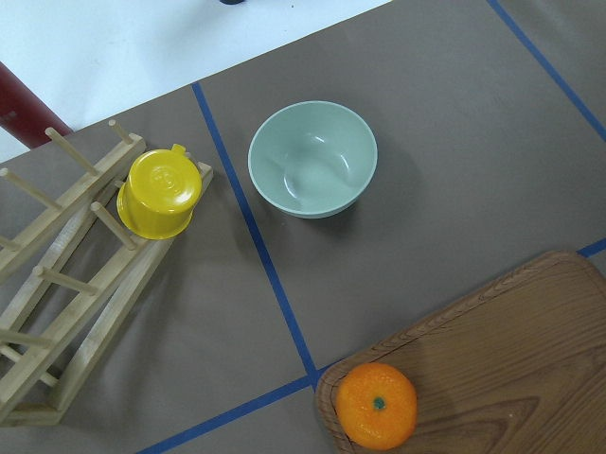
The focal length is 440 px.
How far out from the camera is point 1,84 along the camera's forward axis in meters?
0.540

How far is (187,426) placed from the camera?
0.431 m

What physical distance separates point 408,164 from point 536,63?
0.678 ft

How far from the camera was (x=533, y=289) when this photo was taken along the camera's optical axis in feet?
1.408

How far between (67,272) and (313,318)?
0.290 meters

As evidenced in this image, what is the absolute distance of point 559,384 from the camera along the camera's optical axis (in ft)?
1.301

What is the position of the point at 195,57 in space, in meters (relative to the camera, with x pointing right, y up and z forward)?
(-0.186, 0.298, 0.759)

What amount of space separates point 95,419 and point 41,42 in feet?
2.343

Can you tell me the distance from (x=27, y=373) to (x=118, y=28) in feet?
2.175

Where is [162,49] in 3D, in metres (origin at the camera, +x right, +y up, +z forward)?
(-0.249, 0.318, 0.776)

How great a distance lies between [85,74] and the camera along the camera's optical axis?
2.524 feet

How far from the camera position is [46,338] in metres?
0.394

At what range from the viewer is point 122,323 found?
0.476m

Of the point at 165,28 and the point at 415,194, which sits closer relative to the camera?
the point at 415,194

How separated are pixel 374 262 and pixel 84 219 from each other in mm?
336

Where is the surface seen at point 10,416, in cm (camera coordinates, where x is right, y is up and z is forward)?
(-25.0, -16.0, 37.3)

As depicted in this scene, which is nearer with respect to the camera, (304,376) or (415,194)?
(304,376)

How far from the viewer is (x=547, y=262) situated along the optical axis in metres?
0.439

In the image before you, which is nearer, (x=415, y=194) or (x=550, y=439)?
(x=550, y=439)

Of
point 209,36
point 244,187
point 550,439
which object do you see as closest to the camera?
point 550,439

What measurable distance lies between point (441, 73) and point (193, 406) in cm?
47.5

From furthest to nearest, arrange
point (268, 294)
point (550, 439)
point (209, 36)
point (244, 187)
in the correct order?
1. point (209, 36)
2. point (244, 187)
3. point (268, 294)
4. point (550, 439)

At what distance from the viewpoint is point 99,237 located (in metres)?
0.518
